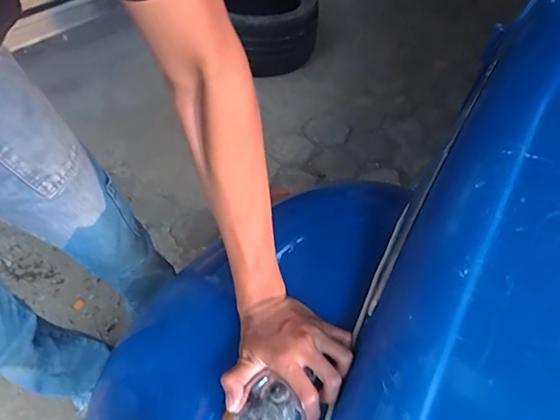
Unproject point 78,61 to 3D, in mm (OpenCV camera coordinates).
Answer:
(-918, -680, 2039)

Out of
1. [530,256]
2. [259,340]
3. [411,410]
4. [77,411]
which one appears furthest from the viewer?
[77,411]

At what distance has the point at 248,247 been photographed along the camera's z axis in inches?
16.06

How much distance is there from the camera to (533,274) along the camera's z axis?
13.45 inches

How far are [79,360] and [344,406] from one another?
2.524 ft

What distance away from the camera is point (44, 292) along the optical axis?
4.233ft

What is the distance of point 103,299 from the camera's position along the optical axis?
4.229ft

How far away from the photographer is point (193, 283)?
2.398 feet

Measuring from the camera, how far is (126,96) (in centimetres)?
204.2

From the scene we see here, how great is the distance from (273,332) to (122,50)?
2030 millimetres

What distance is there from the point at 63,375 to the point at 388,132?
1.527 meters

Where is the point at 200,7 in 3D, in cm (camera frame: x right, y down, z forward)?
(-5.1, -13.4, 28.9)

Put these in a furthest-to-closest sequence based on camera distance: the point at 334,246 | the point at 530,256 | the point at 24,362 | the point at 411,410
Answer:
1. the point at 24,362
2. the point at 334,246
3. the point at 530,256
4. the point at 411,410

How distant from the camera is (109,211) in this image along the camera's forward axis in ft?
2.411

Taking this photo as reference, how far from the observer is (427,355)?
332mm

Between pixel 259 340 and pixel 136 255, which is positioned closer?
pixel 259 340

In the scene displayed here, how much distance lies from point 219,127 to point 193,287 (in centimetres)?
44.3

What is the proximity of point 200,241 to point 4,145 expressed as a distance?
0.844 metres

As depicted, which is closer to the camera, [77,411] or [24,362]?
[24,362]

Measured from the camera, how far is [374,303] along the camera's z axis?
0.452 meters

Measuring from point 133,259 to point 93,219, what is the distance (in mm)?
139

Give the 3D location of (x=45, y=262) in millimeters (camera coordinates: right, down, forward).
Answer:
(-748, 174, 1380)

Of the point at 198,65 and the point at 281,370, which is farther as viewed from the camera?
the point at 281,370
